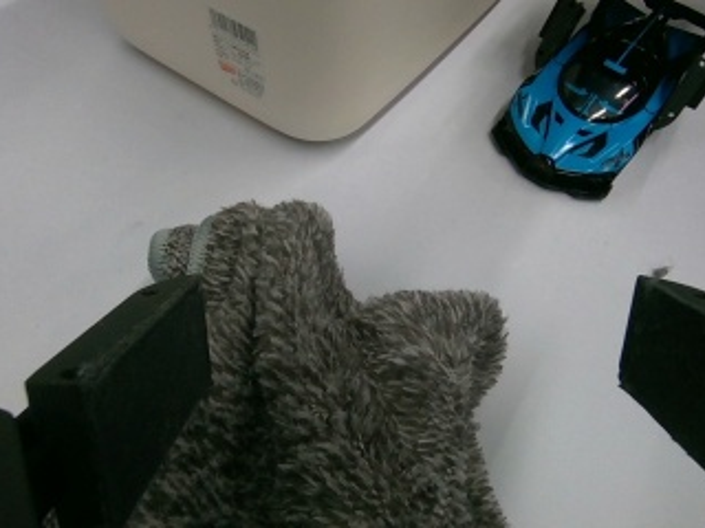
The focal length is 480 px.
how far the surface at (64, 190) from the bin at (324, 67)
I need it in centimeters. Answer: 13.4 cm
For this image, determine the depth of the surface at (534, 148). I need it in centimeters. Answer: 23.1 cm
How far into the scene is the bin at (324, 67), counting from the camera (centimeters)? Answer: 19.4 cm
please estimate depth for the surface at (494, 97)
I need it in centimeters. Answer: 27.1 cm
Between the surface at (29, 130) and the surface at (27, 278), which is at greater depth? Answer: the surface at (29, 130)
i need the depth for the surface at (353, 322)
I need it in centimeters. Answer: 14.9 cm
